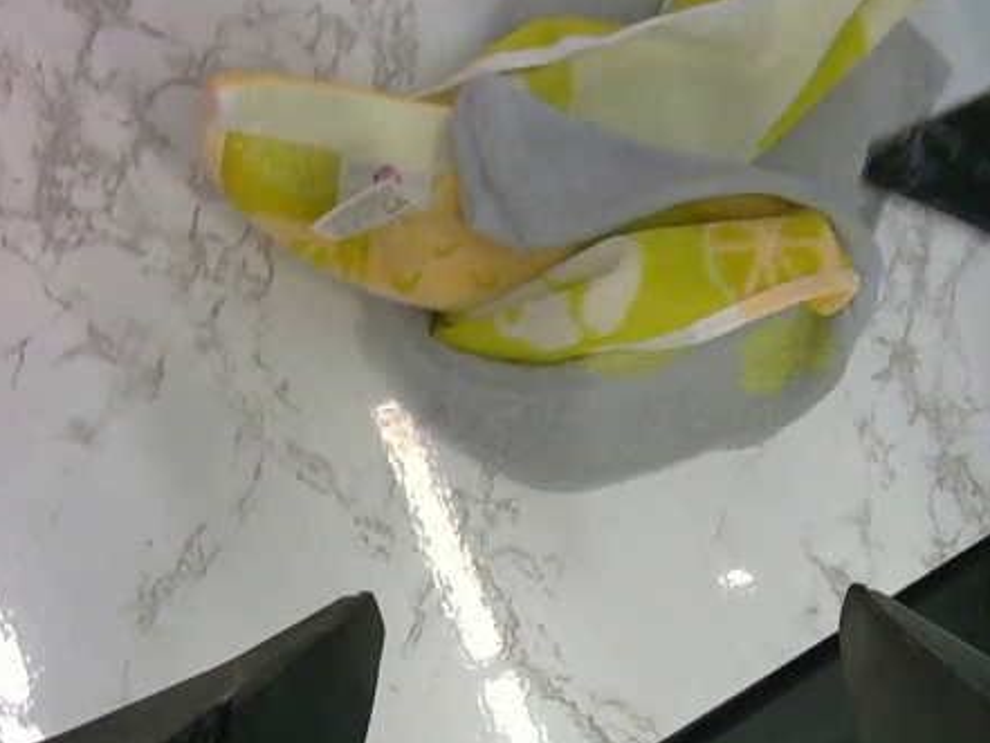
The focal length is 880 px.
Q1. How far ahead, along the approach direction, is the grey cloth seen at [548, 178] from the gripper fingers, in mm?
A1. Depth-wise, along the approach, the grey cloth seen at [548, 178] lies in front of the fingers by 185 mm.

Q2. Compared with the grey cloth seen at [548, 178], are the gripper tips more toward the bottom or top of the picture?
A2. The gripper tips are nearer the bottom of the picture than the grey cloth seen at [548, 178].

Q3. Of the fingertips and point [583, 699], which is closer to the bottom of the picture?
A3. Point [583, 699] is nearer the bottom of the picture than the fingertips.

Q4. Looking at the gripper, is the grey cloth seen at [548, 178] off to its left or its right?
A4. In this image, the grey cloth seen at [548, 178] sits on the gripper's left.

